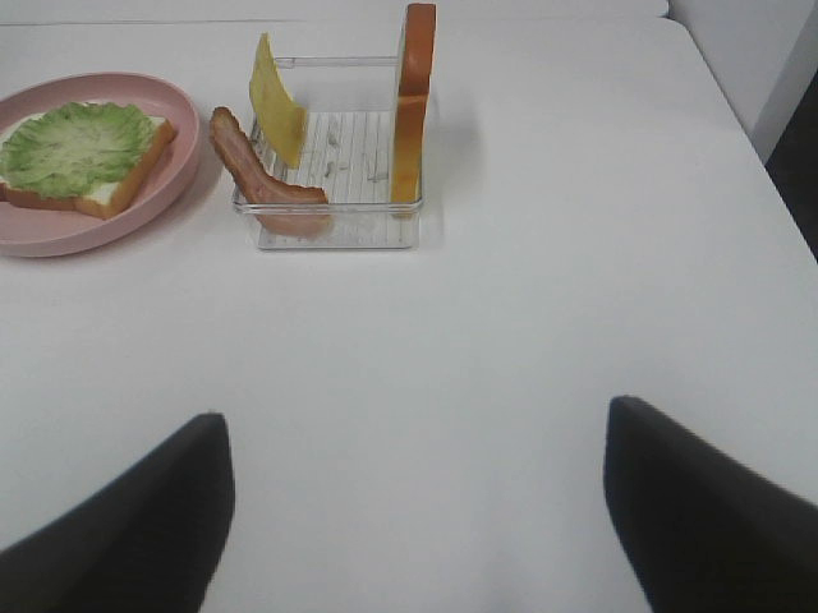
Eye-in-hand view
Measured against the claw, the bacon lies left.
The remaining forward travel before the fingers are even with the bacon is 34.6 cm.
